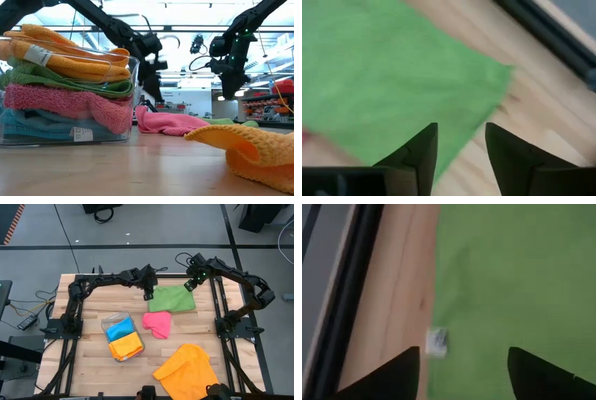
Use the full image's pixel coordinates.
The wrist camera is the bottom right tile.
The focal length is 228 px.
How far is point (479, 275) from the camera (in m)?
0.195
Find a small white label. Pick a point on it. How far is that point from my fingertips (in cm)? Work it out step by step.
Where the fingertips would meet: pixel (469, 359), depth: about 11.0 cm
Small white label: pixel (437, 341), depth: about 19.0 cm
Forward = object depth - fingertip depth = 19.0 - 11.0 = 8.0 cm
Right of the fingertips: about -1.9 cm
Down from the fingertips: about -0.1 cm
Distance = sqrt(forward^2 + right^2 + down^2) = sqrt(8.0^2 + (-1.9)^2 + (-0.1)^2) = 8.2 cm
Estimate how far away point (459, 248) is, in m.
0.205
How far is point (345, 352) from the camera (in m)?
0.204
